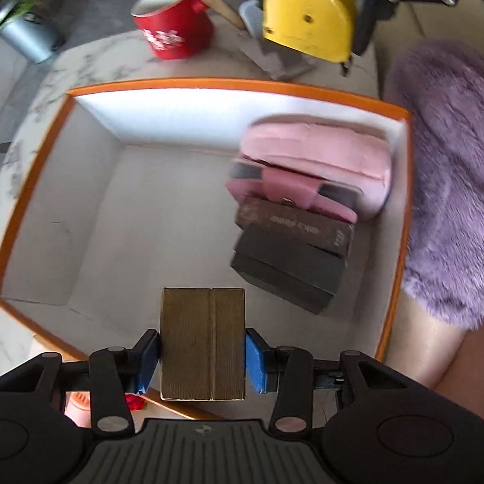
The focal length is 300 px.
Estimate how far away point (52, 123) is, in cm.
23.5
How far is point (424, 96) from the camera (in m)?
0.175
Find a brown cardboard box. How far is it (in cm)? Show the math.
Location: (203, 342)
Endpoints: (202, 288), (202, 401)
Span in the image = 401 - 288 = 113 px
Physical span ≈ 5.3 cm
Distance from the camera = focal length * physical span / span in the image = 300 * 5.3 / 113 = 14.1 cm
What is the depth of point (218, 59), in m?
0.326
